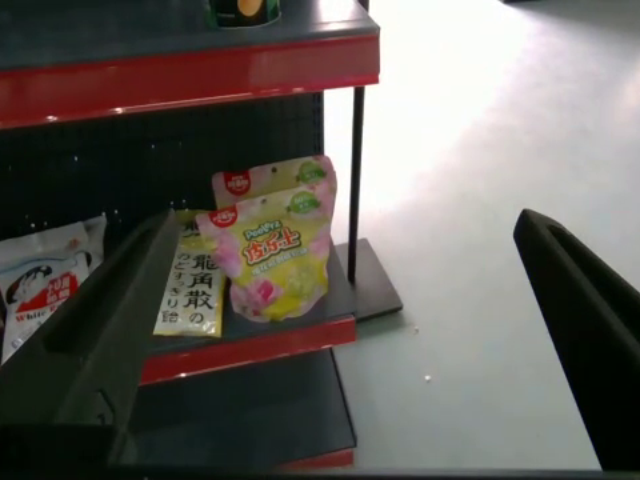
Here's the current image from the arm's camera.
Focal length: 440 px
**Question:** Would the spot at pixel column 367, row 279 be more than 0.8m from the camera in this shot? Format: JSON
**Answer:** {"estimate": true}

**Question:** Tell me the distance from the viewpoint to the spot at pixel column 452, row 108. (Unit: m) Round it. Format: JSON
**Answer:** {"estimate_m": 2.1}

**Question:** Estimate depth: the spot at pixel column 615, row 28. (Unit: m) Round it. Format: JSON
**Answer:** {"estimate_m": 2.7}

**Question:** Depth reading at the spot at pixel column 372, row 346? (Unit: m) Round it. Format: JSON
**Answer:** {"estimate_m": 1.3}

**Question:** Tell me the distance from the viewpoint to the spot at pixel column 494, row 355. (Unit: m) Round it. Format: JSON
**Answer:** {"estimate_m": 1.3}

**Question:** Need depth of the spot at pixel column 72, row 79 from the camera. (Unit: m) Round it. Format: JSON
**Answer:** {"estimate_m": 0.3}

